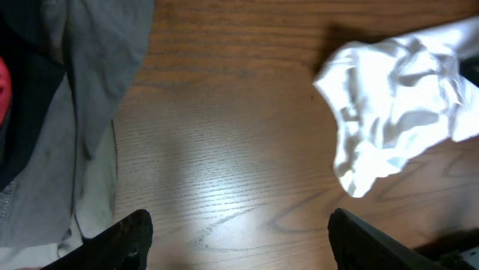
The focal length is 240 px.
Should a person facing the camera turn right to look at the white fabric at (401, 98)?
no
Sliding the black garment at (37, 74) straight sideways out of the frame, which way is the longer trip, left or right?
right
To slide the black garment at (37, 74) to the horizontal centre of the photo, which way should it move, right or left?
right
